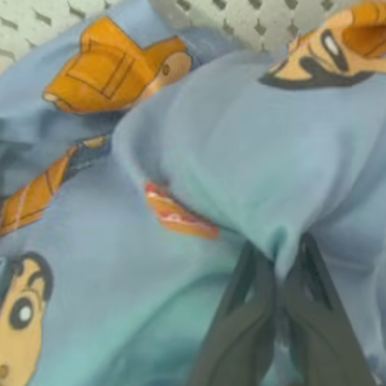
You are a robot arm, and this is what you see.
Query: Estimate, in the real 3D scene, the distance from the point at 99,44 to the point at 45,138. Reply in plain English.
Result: ~34 millimetres
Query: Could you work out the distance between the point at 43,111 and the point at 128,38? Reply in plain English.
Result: Somewhere around 36 millimetres.
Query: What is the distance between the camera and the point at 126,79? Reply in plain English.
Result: About 139 millimetres.
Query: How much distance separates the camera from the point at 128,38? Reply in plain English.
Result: I'd say 135 millimetres.
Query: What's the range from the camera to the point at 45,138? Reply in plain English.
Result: Close to 148 millimetres.
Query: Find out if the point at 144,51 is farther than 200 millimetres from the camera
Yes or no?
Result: No
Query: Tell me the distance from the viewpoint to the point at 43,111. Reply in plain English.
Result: The depth is 148 millimetres.
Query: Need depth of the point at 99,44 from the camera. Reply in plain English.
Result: Its depth is about 138 millimetres.
